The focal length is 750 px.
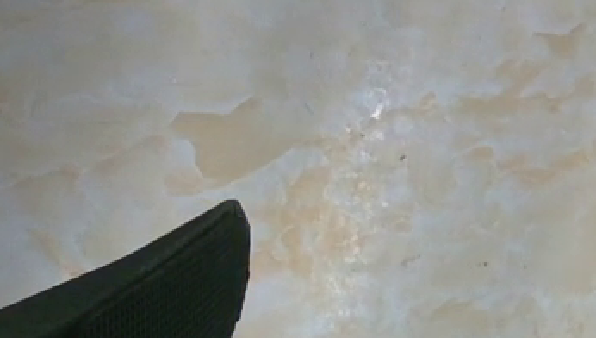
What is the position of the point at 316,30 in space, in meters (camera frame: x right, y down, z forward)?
(0.007, -0.052, 0.280)

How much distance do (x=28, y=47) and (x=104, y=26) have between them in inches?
0.90

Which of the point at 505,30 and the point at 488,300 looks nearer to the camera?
the point at 505,30

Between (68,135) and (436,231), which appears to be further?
(436,231)

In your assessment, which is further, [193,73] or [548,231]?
[548,231]

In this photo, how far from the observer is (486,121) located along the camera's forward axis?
0.310 m

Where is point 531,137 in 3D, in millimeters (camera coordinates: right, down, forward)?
(103, -14, 318)

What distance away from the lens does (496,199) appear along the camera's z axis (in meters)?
0.321

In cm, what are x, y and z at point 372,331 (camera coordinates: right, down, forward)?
(3.2, 6.8, 31.9)

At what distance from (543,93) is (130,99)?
168 mm

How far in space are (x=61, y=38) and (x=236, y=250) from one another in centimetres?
14.1

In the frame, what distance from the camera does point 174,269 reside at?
0.117 meters

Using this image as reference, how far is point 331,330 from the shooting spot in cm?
31.2

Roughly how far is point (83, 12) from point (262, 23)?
5.7 cm

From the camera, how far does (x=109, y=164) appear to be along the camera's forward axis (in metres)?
0.273

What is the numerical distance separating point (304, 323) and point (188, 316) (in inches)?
7.51

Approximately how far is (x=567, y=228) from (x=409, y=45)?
0.397 feet

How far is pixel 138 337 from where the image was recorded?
10.6cm

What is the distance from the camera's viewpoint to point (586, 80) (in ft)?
1.048

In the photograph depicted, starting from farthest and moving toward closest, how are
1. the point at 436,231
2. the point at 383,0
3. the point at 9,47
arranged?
the point at 436,231 > the point at 383,0 > the point at 9,47

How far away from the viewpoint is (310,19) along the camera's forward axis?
0.279 metres

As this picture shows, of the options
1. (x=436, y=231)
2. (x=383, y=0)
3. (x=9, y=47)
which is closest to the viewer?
(x=9, y=47)

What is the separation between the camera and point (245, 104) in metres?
0.280
